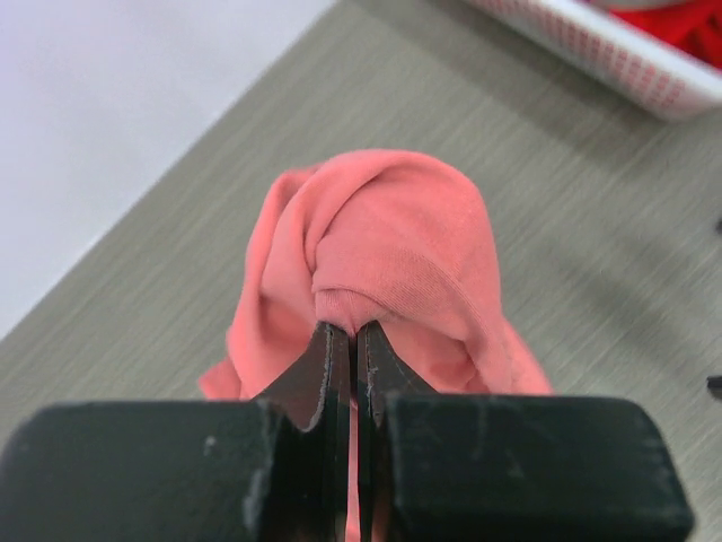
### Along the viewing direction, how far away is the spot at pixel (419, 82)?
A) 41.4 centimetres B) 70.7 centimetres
A

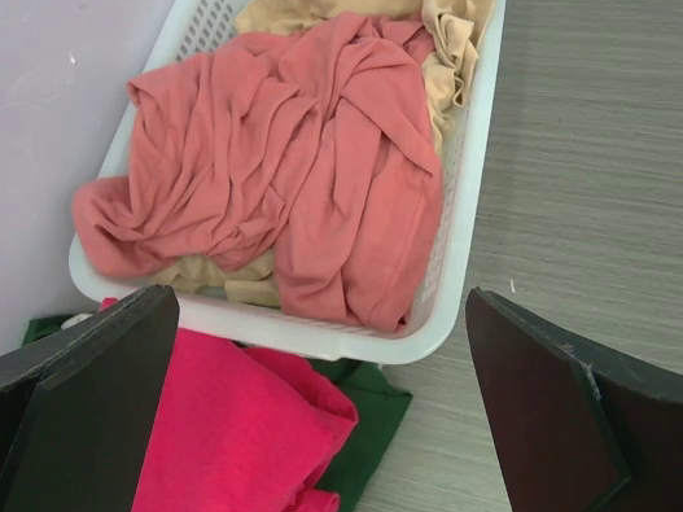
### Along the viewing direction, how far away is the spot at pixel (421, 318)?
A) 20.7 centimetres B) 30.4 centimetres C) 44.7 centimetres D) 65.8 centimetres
B

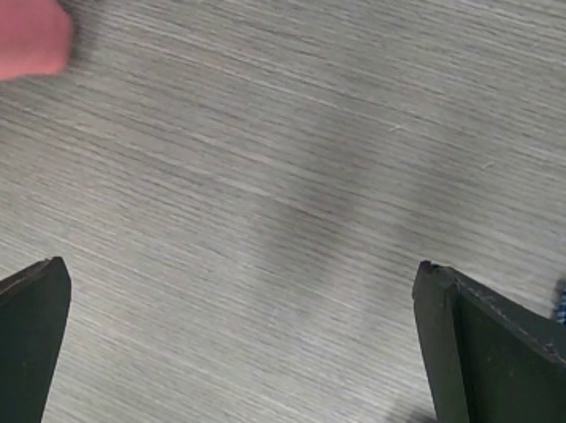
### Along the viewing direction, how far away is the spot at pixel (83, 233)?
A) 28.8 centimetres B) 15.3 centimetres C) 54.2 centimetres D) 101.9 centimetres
A

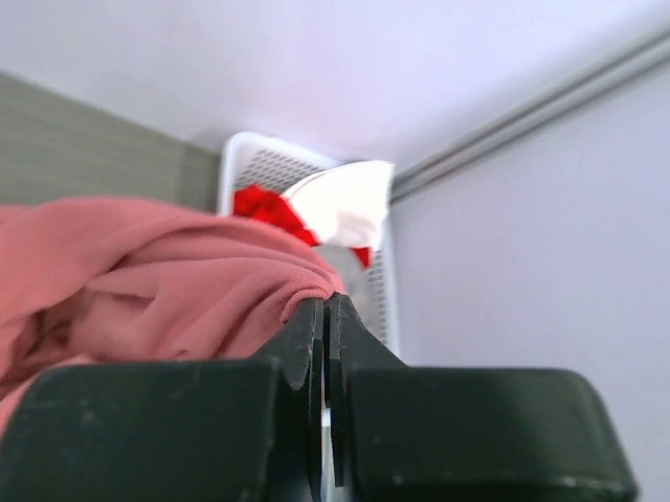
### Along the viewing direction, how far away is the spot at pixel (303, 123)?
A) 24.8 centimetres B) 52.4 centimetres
B

